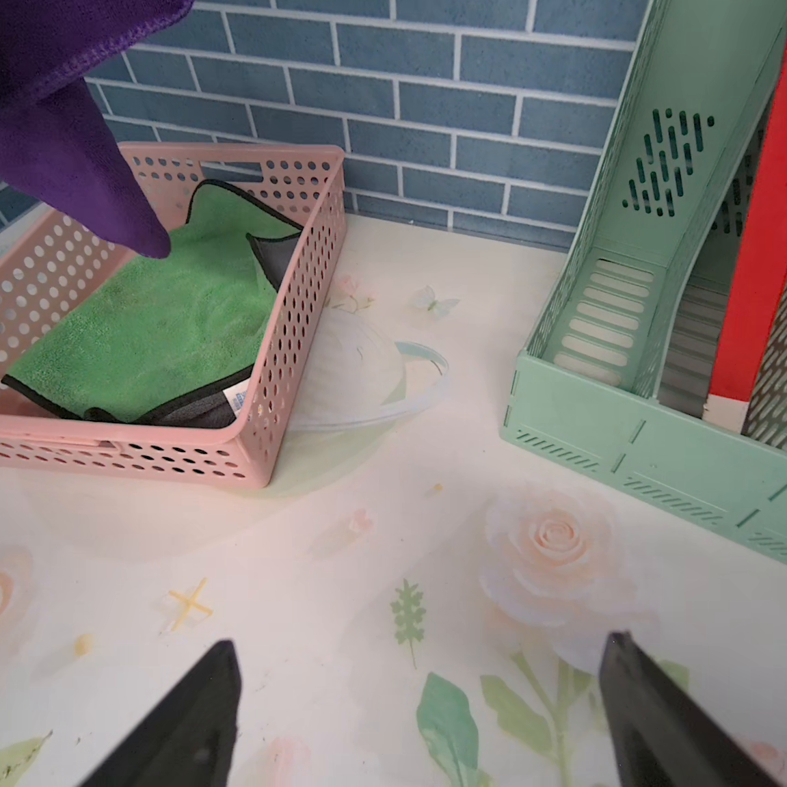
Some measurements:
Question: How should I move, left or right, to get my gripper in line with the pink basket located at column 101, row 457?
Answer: Left.

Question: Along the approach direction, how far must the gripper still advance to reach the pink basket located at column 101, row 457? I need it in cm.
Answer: 20.3 cm.

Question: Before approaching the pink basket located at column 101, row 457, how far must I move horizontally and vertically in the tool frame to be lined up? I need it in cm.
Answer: Left 21.5 cm; down 9.6 cm.

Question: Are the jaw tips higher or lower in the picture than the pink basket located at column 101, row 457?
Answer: Lower.

